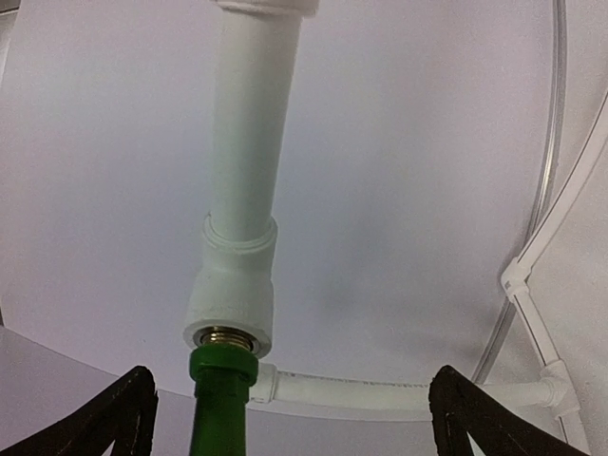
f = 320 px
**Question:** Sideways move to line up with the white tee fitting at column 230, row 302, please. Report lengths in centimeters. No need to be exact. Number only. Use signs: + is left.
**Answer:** 3

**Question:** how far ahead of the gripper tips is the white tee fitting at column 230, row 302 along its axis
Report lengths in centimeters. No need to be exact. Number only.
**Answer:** 4

